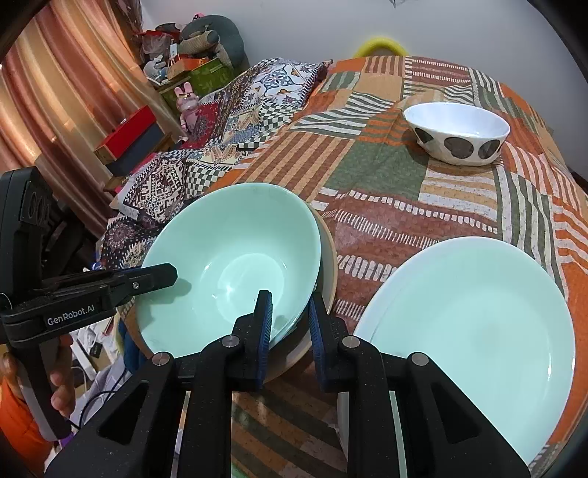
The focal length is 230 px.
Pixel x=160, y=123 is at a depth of 1.23m.
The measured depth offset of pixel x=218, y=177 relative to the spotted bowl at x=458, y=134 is 0.34m.
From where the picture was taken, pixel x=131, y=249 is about 0.45m away.
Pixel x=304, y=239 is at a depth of 0.15m.
